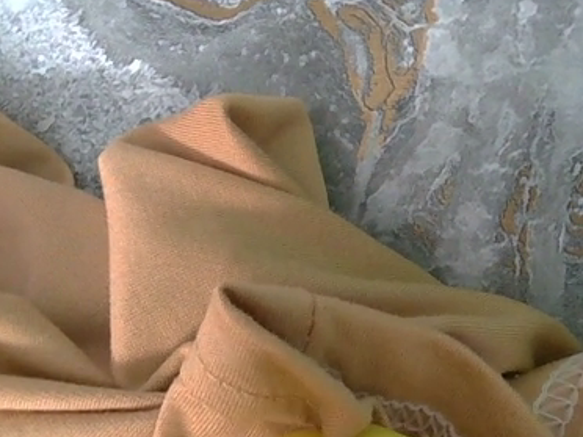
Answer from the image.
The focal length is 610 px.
farther of pixel column 337, row 295 and pixel column 334, row 118	Pixel column 334, row 118.
pixel column 408, row 191 distance from pixel column 24, row 326	7.4cm.
Distance (pixel column 337, row 295, pixel column 334, row 118)	4.2cm.
sensor-to-pixel column 24, row 326 distance	10.0cm.
